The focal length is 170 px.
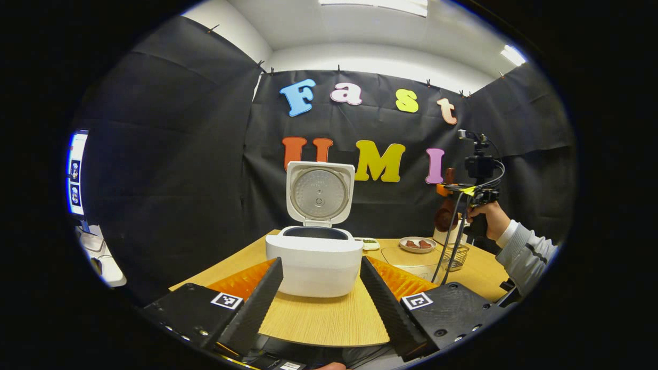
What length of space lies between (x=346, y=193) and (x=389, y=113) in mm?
884

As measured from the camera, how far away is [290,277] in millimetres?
322

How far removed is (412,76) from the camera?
1.083 meters

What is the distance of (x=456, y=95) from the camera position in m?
1.058

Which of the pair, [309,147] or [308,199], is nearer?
[308,199]

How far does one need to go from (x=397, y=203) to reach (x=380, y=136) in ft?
1.777

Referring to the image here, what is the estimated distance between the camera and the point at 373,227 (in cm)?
111.6

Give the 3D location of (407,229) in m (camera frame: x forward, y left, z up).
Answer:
(1.120, -0.579, -0.369)

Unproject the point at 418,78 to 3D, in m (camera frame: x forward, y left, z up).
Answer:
(1.082, -0.806, 1.092)

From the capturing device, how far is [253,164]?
3.403 feet

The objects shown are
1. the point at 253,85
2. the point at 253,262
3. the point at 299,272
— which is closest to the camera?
the point at 299,272

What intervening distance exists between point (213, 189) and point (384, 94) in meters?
1.379

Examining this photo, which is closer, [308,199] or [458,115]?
[308,199]

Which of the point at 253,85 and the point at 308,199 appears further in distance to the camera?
the point at 253,85

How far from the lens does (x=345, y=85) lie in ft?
3.535

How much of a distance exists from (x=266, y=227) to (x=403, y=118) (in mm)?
1305

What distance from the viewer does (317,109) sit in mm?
1081

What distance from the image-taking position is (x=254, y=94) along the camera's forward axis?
3.418 feet

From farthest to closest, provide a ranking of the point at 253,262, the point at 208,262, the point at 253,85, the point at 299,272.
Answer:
the point at 253,85 > the point at 208,262 > the point at 253,262 > the point at 299,272

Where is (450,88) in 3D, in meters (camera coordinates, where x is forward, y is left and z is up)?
(1.069, -1.194, 1.074)

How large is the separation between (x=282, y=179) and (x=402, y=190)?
82.2cm

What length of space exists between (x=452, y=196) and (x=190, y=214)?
110.3 centimetres

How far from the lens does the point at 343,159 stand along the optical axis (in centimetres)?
109.7
